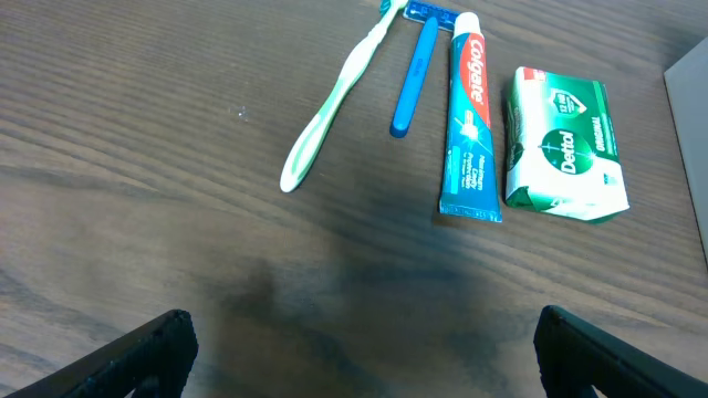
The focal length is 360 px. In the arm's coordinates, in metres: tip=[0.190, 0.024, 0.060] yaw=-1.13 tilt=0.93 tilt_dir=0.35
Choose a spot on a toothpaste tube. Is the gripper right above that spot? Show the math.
Toothpaste tube: pixel (468, 198)
Going straight down, the gripper lands at: (335, 347)
Gap right in the image ≈ 0.066 m
Gap up in the image ≈ 0.073 m
Image right, in the arm's axes = (cos(yaw), sin(yaw)) = (cos(-1.13), sin(-1.13)) = (0.427, -0.904)
Image up, in the arm's axes = (-sin(yaw), cos(yaw)) = (0.904, 0.427)
Move = gap right × image right + gap up × image up = 0.066 × (0.427, -0.904) + 0.073 × (0.904, 0.427) = (0.094, -0.028) m
Goal = tip + move = (0.190, 0.024) + (0.094, -0.028) = (0.284, -0.004) m
Distance to move = √(0.094² + (-0.028)²) = 0.098 m
Lined up (within 0.02 m)? 0.098 ≥ 0.02, so no
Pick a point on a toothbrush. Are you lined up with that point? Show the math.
Toothbrush: pixel (305, 148)
Going straight down, the gripper lands at: (335, 347)
Gap right in the image ≈ -0.020 m
Gap up in the image ≈ 0.097 m
Image right, in the arm's axes = (cos(yaw), sin(yaw)) = (cos(-1.13), sin(-1.13)) = (0.427, -0.904)
Image up, in the arm's axes = (-sin(yaw), cos(yaw)) = (0.904, 0.427)
Move = gap right × image right + gap up × image up = -0.020 × (0.427, -0.904) + 0.097 × (0.904, 0.427) = (0.079, 0.059) m
Goal = tip + move = (0.190, 0.024) + (0.079, 0.059) = (0.269, 0.083) m
Distance to move = √(0.079² + 0.059²) = 0.099 m
Lined up (within 0.02 m)? 0.099 ≥ 0.02, so no
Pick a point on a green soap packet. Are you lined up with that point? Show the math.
Green soap packet: pixel (564, 167)
Going straight down, the gripper lands at: (335, 347)
Gap right in the image ≈ 0.113 m
Gap up in the image ≈ 0.085 m
Image right, in the arm's axes = (cos(yaw), sin(yaw)) = (cos(-1.13), sin(-1.13)) = (0.427, -0.904)
Image up, in the arm's axes = (-sin(yaw), cos(yaw)) = (0.904, 0.427)
Move = gap right × image right + gap up × image up = 0.113 × (0.427, -0.904) + 0.085 × (0.904, 0.427) = (0.125, -0.066) m
Goal = tip + move = (0.190, 0.024) + (0.125, -0.066) = (0.315, -0.042) m
Distance to move = √(0.125² + (-0.066)²) = 0.141 m
Lined up (within 0.02 m)? 0.141 ≥ 0.02, so no
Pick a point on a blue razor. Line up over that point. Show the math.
Blue razor: pixel (438, 17)
Going straight down, the gripper lands at: (335, 347)
Gap right in the image ≈ 0.064 m
Gap up in the image ≈ 0.213 m
Image right, in the arm's axes = (cos(yaw), sin(yaw)) = (cos(-1.13), sin(-1.13)) = (0.427, -0.904)
Image up, in the arm's axes = (-sin(yaw), cos(yaw)) = (0.904, 0.427)
Move = gap right × image right + gap up × image up = 0.064 × (0.427, -0.904) + 0.213 × (0.904, 0.427) = (0.220, 0.033) m
Goal = tip + move = (0.190, 0.024) + (0.220, 0.033) = (0.410, 0.057) m
Distance to move = √(0.220² + 0.033²) = 0.222 m
Lined up to begin with (within 0.02 m)? 0.222 ≥ 0.02, so no
